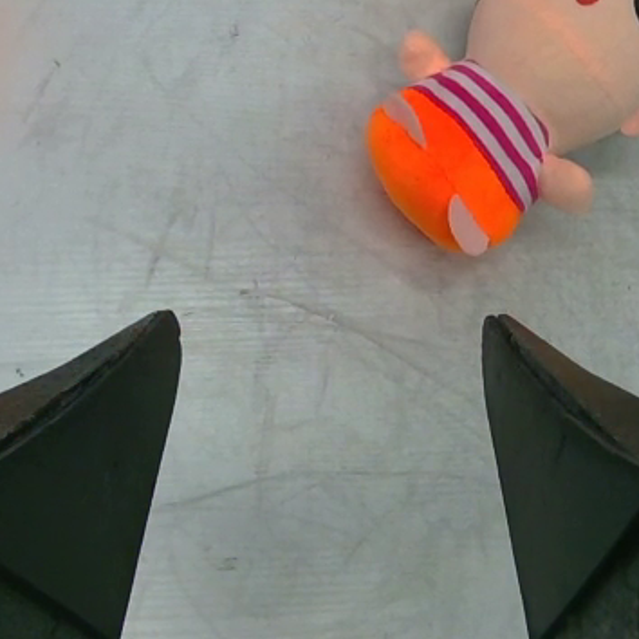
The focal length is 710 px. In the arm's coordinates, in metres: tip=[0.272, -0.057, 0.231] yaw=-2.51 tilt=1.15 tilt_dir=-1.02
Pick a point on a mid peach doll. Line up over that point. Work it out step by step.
Mid peach doll: at (567, 65)
Going straight down, the gripper lands at: (282, 388)
Offset right in the picture ≈ 0.120 m
Offset up in the picture ≈ 0.140 m
Picture right, in the arm's axes = (cos(yaw), sin(yaw)) = (cos(-2.51), sin(-2.51)) = (-0.807, -0.590)
Picture up, in the arm's axes = (-sin(yaw), cos(yaw)) = (0.590, -0.807)
Move = offset right * picture right + offset up * picture up = 0.120 * (-0.807, -0.590) + 0.140 * (0.590, -0.807) = (-0.014, -0.184) m
Goal = tip + move = (0.272, -0.057) + (-0.014, -0.184) = (0.258, -0.241) m
Distance to move = sqrt((-0.014)^2 + (-0.184)^2) = 0.185 m
Already lined up (within 0.02 m)? 0.185 >= 0.02, so no
